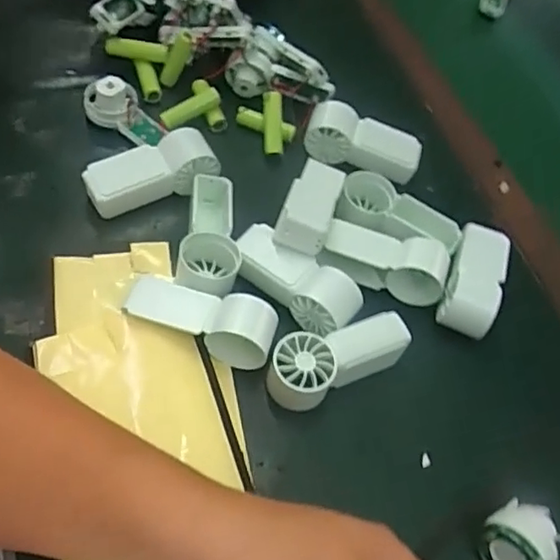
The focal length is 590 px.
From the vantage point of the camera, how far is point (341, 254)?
0.413 m

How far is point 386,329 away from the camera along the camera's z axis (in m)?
0.379

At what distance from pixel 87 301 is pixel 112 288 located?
0.061 feet

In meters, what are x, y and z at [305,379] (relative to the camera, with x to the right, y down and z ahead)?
(0.015, 0.059, 0.352)

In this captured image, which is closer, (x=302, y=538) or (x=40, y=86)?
(x=302, y=538)

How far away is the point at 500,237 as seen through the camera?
0.451 m

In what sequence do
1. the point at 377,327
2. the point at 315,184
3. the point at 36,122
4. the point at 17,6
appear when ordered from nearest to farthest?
the point at 377,327 < the point at 315,184 < the point at 36,122 < the point at 17,6

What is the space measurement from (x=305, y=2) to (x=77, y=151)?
0.355 m

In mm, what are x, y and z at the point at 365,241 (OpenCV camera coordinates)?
(61, -27, 423)

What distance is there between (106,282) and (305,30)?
453 millimetres

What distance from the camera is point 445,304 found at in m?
0.411

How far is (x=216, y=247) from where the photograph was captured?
1.335 ft

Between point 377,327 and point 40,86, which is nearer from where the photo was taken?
point 377,327

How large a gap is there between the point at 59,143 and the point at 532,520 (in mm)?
416

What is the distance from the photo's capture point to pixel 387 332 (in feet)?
1.239

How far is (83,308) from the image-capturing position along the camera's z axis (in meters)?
0.379

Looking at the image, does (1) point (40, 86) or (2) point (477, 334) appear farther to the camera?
(1) point (40, 86)

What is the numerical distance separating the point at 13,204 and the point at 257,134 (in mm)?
195

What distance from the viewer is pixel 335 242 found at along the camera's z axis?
417 mm

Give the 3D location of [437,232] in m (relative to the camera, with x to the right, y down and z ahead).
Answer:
(0.116, -0.035, 0.438)

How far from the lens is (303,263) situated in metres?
0.403

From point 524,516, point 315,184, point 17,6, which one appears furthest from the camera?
point 17,6

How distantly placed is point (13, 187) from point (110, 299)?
0.408 feet
